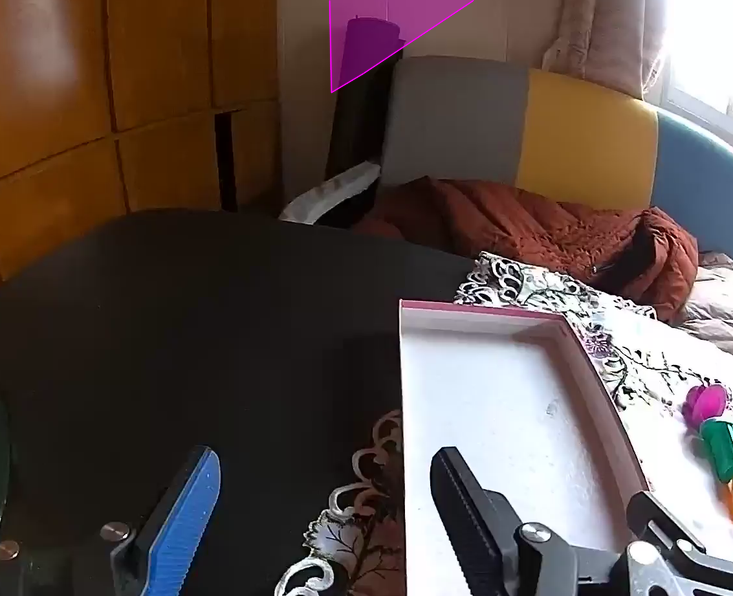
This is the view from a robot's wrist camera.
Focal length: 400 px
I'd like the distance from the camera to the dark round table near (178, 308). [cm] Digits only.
43.1
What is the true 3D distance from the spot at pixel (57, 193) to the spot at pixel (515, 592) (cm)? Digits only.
94.4
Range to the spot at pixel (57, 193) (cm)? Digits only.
64.1
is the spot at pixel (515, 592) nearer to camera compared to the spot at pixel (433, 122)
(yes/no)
Yes
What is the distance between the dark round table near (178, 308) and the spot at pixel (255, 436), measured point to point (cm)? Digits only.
22.1
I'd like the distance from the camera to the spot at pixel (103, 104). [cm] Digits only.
69.2
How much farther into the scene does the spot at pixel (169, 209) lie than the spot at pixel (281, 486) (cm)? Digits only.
48.2
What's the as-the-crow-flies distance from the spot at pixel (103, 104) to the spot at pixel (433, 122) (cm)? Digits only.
83.8
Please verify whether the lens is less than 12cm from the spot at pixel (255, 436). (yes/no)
No
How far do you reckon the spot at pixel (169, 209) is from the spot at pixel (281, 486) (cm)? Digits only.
67.1
